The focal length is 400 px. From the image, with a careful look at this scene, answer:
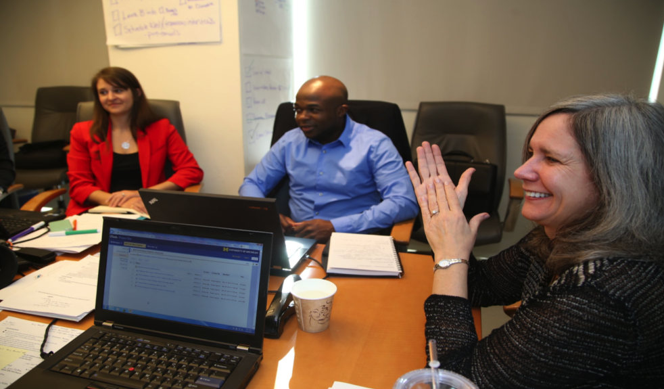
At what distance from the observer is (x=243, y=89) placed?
7.67 feet

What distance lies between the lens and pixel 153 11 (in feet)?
7.61

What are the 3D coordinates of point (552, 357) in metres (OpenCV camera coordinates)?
(0.36, 0.27, 0.65)

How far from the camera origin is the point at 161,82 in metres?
2.45

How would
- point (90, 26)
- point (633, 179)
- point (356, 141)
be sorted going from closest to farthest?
point (633, 179) → point (356, 141) → point (90, 26)

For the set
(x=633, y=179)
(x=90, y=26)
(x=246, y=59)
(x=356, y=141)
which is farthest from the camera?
(x=90, y=26)

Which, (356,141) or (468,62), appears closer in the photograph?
(356,141)

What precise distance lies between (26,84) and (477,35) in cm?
414

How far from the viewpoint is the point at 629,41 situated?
96.3 inches

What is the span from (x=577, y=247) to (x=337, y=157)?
1.31 meters

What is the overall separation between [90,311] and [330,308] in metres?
0.56

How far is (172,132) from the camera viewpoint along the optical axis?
89.2 inches

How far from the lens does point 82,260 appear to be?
3.88ft

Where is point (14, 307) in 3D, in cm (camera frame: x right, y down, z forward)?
(-74, 26, 94)

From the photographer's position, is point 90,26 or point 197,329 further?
point 90,26

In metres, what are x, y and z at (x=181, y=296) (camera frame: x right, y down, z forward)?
(-0.29, 0.20, 0.78)

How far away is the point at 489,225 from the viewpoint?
2.20 m

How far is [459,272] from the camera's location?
878mm

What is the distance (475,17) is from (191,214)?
239 cm

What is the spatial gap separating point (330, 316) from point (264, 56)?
2.04 m

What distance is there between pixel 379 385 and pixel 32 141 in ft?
12.2

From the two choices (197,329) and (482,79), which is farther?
(482,79)

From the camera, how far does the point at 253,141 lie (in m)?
2.53
